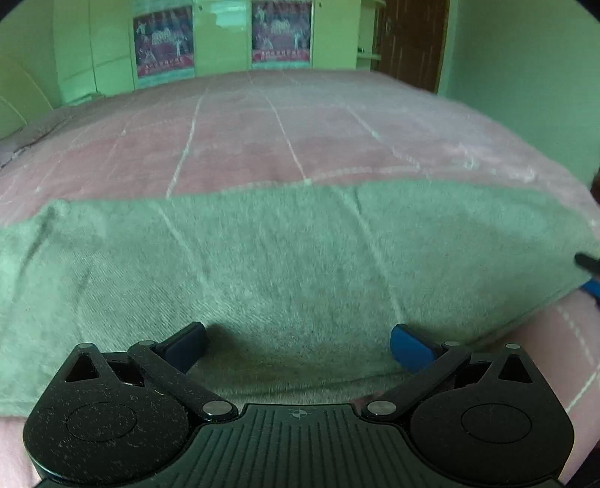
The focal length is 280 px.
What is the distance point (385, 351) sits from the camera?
5.36 inches

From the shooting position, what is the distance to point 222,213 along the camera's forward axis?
22.3cm

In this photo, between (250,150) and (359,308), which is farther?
(250,150)

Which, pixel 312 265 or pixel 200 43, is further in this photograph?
pixel 200 43

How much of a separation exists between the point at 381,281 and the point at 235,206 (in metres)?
0.13

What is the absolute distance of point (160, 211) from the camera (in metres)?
0.23

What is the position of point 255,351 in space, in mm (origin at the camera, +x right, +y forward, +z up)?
(-23, 136, -44)

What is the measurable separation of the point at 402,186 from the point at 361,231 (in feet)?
0.31

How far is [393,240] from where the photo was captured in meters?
0.20

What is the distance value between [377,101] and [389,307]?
628mm

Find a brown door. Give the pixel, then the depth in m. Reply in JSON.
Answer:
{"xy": [409, 38], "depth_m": 1.832}

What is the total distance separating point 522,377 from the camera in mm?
66

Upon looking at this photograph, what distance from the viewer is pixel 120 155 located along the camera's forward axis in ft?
1.20

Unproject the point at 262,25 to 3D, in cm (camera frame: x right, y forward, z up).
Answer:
(-24.4, 130.9, 149.9)

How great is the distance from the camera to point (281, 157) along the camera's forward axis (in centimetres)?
32.9

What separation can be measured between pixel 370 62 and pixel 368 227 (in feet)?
8.17

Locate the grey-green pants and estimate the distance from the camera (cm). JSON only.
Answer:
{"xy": [285, 270], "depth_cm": 17.6}

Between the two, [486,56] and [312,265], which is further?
[486,56]

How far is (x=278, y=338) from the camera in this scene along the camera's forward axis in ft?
0.46
